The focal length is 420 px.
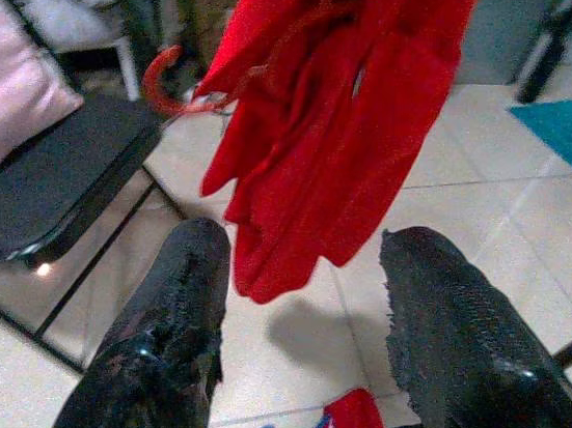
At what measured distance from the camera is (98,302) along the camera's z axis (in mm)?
914

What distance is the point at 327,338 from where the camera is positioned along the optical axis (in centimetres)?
88.3

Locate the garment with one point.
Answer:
[331, 124]

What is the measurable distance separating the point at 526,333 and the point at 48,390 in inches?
36.29

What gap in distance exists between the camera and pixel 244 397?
0.795 meters

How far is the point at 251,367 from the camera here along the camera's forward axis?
2.737 feet

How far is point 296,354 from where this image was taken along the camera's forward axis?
0.855 metres

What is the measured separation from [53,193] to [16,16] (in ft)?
1.212

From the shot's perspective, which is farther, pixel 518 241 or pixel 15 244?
pixel 518 241

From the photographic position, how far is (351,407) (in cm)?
77.1

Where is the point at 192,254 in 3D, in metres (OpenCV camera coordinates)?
(-0.017, 0.007, 0.076)

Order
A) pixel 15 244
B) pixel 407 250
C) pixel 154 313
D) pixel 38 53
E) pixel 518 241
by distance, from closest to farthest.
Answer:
pixel 154 313 < pixel 407 250 < pixel 15 244 < pixel 38 53 < pixel 518 241

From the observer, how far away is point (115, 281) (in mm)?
952

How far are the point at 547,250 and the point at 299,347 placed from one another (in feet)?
2.311

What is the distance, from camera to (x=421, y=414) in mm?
78

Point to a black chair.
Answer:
(39, 193)

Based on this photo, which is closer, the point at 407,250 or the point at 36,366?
the point at 407,250

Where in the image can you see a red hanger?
(152, 86)

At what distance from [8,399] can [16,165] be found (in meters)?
0.450

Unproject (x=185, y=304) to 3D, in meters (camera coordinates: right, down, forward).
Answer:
(-0.016, 0.014, 0.065)
